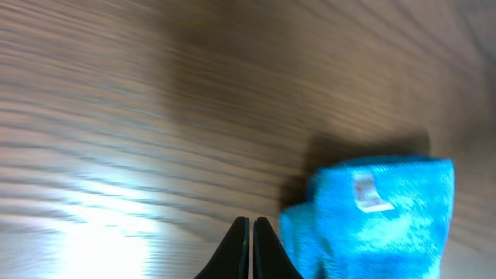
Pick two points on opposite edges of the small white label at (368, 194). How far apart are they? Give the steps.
Real size: about 1.9 cm
Edge pixels: (356, 203), (376, 190)
Size in the image = sqrt((376 - 356)^2 + (203 - 190)^2) = 24 px
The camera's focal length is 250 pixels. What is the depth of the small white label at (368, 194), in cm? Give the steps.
Depth = focal length * real size / size in the image = 250 * 1.9 / 24 = 19.8 cm
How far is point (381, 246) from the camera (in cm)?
20.5
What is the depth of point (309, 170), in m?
0.216
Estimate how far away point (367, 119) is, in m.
0.227
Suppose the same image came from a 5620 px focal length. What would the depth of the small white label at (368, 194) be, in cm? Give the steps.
Depth = focal length * real size / size in the image = 5620 * 1.9 / 24 = 444.9 cm
